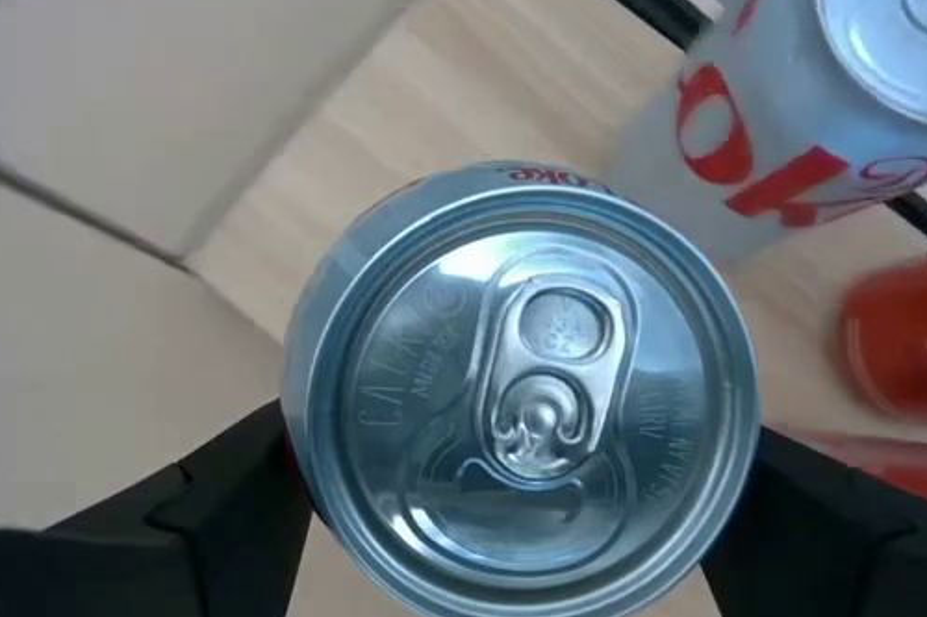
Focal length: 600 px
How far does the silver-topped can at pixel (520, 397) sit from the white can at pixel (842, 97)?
9.5 cm

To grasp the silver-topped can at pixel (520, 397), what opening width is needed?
6.3 cm

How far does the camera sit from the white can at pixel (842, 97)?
11.6 cm

